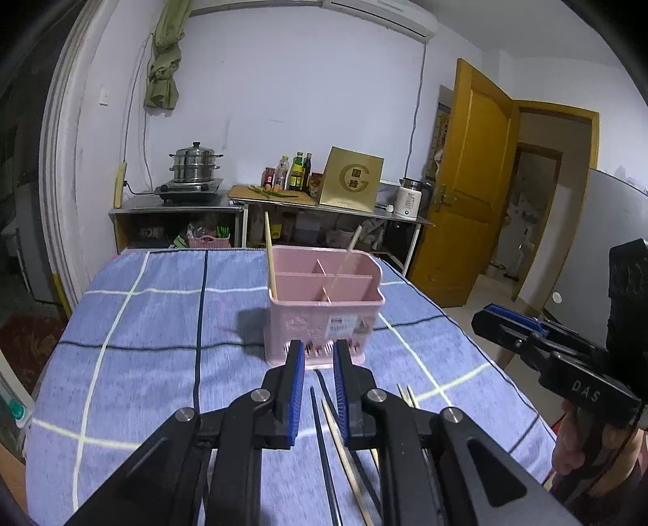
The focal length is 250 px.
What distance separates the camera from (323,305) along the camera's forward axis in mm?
287

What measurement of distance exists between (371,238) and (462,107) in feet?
3.845

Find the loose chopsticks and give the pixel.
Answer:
(338, 441)

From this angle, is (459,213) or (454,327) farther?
(459,213)

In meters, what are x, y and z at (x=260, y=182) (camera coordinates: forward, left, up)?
(1.503, 0.397, 0.660)

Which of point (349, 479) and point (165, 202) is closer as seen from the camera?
point (349, 479)

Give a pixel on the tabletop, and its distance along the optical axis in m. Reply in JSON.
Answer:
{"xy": [141, 323], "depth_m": 0.327}

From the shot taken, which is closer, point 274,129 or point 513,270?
point 274,129

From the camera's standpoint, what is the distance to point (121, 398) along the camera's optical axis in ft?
0.684

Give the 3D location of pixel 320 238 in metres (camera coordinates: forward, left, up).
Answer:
(1.676, 0.008, 0.302)

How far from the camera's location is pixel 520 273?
3.158m

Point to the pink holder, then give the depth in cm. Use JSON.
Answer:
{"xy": [324, 312], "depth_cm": 29.5}

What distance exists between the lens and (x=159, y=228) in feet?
3.746

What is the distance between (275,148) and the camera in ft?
4.655

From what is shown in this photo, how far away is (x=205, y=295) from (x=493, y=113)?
207.1cm

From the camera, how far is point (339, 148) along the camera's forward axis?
111.3 cm

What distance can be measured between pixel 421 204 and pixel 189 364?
1.422 metres

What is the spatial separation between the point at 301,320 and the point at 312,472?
0.178 m

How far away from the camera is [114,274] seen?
418 millimetres

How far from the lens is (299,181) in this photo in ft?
4.952
